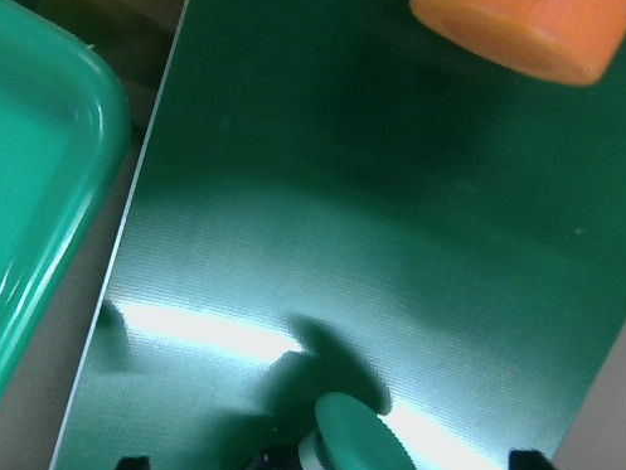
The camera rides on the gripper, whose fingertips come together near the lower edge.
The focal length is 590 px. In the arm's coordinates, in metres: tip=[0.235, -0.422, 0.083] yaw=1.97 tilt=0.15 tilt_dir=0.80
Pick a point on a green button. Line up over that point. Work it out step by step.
Green button: at (364, 454)
Where the gripper would land: (325, 466)
Gap right in the image ≈ 0.010 m
Gap up in the image ≈ 0.008 m
Image right, in the arm's axes = (cos(yaw), sin(yaw)) = (cos(1.97), sin(1.97)) = (-0.389, 0.921)
Image up, in the arm's axes = (-sin(yaw), cos(yaw)) = (-0.921, -0.389)
Move = gap right · image right + gap up · image up = 0.010 · (-0.389, 0.921) + 0.008 · (-0.921, -0.389) = (-0.011, 0.006) m
Goal = tip + move = (0.235, -0.422) + (-0.011, 0.006) = (0.224, -0.416) m
Length of the move = √((-0.011)² + 0.006²) = 0.013 m
Already lined up (within 0.02 m)? 0.013 < 0.02, so yes
